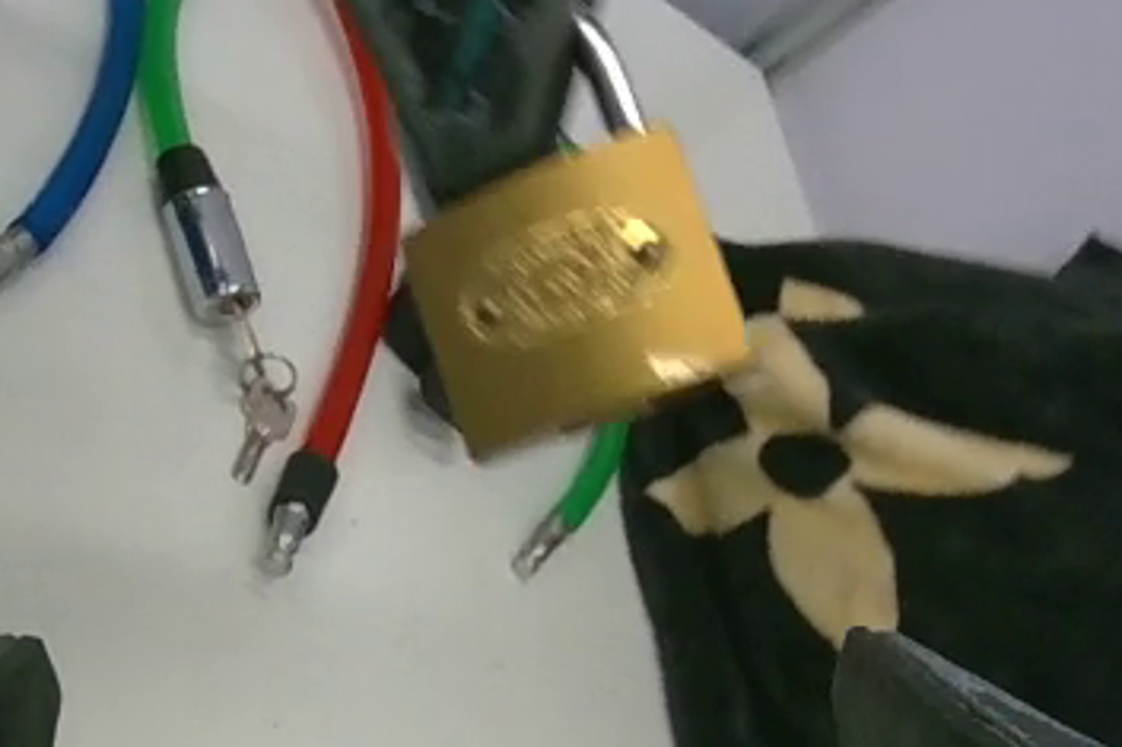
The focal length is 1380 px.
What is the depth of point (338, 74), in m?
0.552
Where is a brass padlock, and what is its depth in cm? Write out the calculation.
Location: (570, 290)
Edge pixels: (412, 282), (695, 188)
Span in pixels = √((695 − 412)² + (282 − 188)²) = 298 px
Physical span ≈ 3.6 cm
Depth = focal length × physical span ÷ span in pixels = 1380 × 3.6 ÷ 298 = 16.7 cm
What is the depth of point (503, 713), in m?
0.457
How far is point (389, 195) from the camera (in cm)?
52.2
